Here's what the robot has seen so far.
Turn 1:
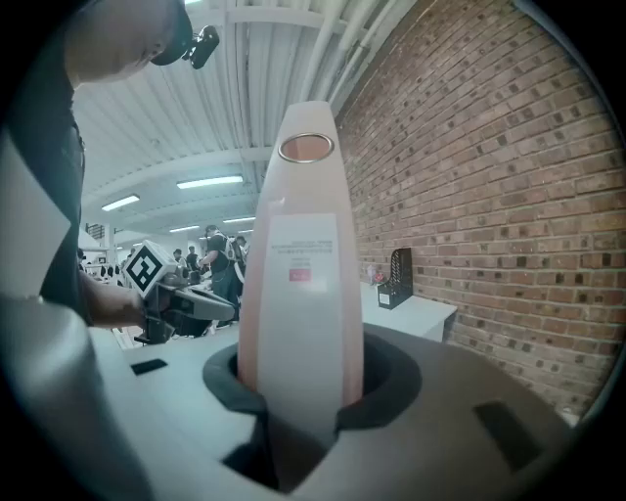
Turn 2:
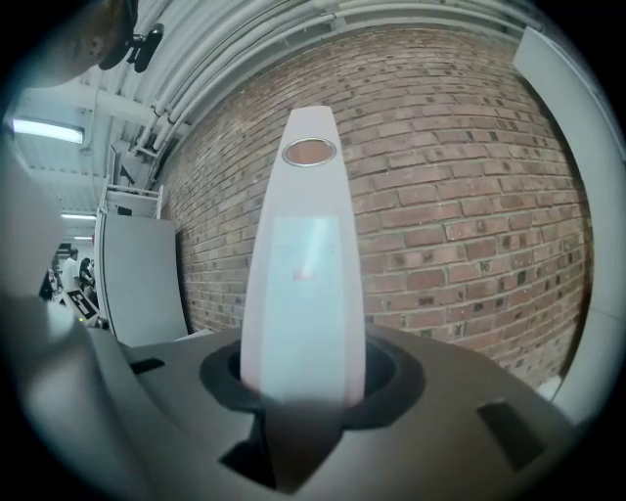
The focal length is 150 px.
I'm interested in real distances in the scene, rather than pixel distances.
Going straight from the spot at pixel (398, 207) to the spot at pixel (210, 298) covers 100.2 cm.
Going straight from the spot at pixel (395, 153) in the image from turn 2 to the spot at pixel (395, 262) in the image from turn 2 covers 33.1 cm.
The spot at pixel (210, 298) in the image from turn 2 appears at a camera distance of 73.5 cm.
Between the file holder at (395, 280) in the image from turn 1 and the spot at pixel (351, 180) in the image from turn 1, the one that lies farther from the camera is the spot at pixel (351, 180) in the image from turn 1.
